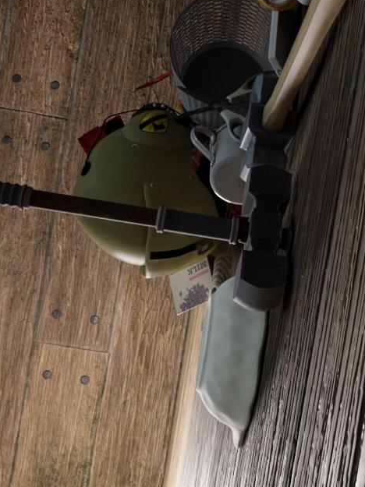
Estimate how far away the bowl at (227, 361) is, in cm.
81.4
